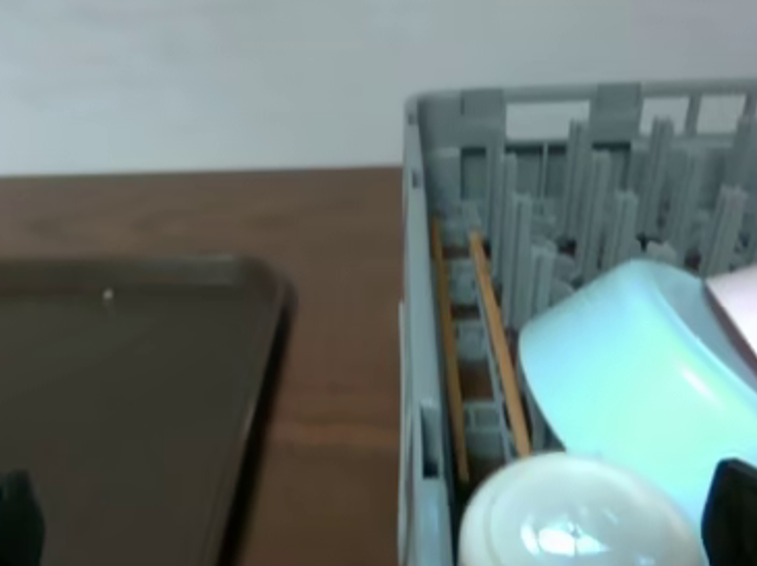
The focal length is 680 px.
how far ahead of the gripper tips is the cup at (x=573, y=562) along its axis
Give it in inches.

Looks like 1.8 in.

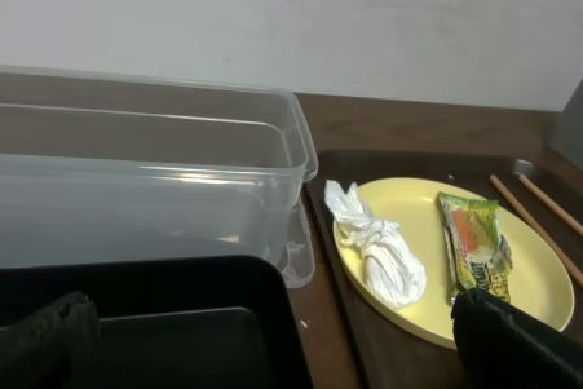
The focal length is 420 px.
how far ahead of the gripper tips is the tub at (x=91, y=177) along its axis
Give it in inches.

Looks like 5.7 in.

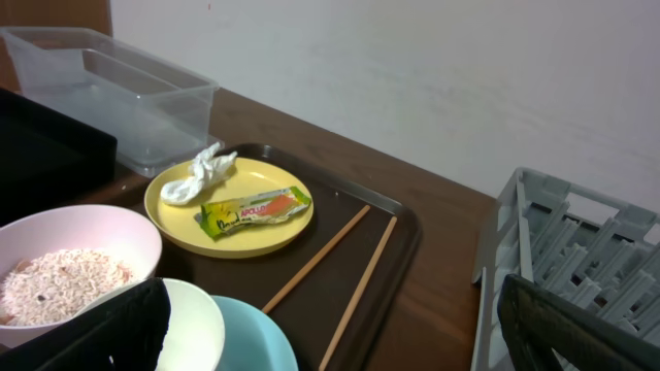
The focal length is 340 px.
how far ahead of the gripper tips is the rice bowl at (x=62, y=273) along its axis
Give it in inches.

Looks like 5.1 in.

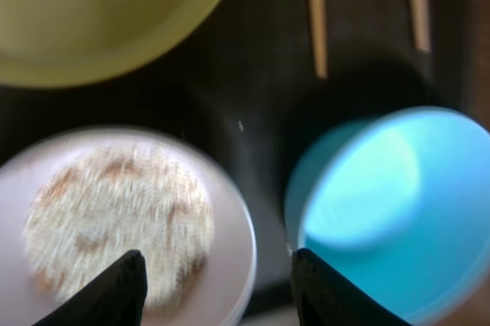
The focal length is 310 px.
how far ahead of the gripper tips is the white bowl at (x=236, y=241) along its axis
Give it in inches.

Looks like 1.9 in.

